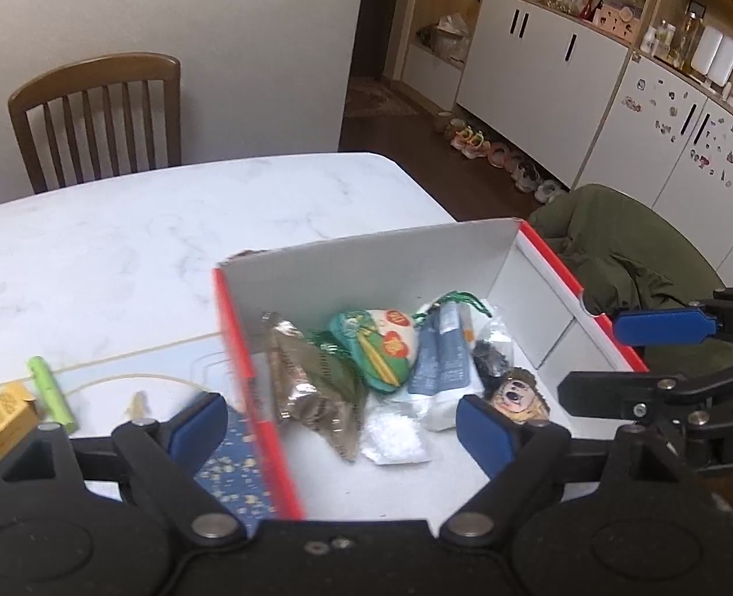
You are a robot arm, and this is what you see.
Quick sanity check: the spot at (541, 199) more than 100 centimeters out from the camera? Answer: yep
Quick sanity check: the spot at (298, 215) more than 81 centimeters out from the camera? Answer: nope
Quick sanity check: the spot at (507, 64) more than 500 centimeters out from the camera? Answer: nope
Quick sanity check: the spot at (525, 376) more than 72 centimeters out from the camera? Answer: nope
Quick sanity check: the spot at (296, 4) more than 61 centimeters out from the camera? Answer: yep
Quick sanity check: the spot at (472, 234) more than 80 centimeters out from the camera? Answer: nope
